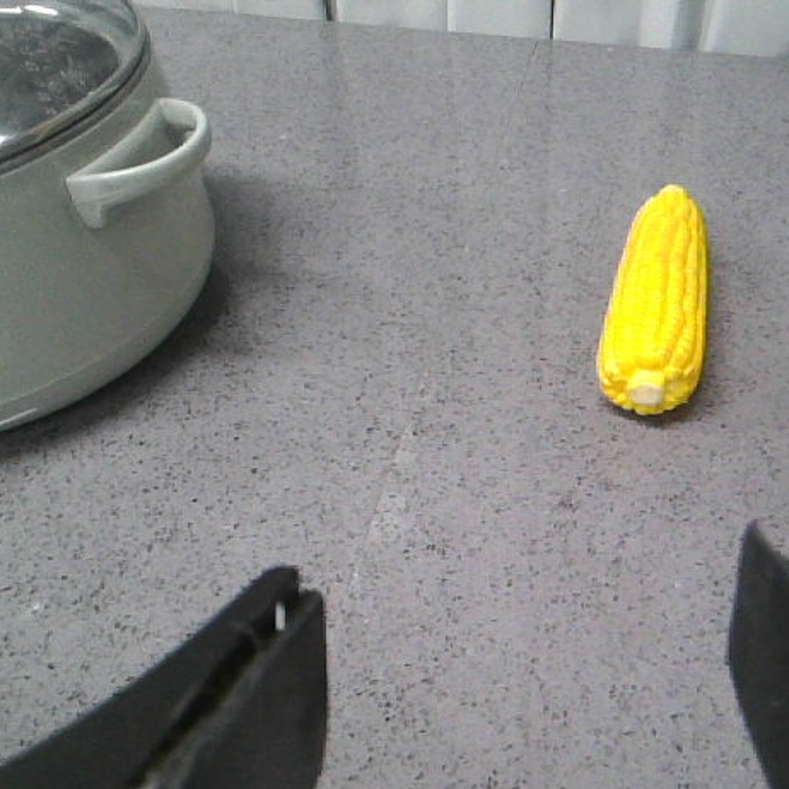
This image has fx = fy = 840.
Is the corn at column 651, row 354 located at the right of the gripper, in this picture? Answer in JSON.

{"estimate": true}

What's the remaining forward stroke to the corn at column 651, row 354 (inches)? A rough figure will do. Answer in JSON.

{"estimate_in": 11}

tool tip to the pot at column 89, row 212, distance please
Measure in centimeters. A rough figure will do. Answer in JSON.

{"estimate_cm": 31}

